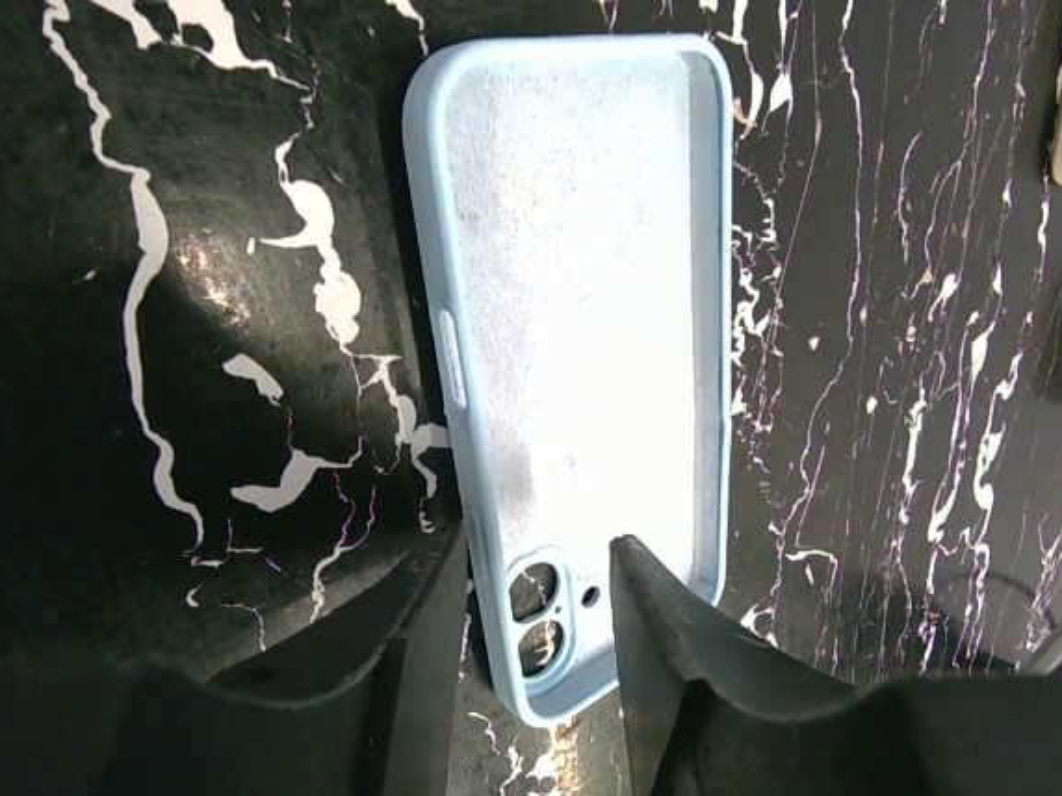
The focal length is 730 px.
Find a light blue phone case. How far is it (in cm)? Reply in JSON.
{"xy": [570, 158], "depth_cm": 14.6}
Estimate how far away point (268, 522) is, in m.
0.133
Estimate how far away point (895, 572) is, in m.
0.310
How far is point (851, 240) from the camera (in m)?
0.219
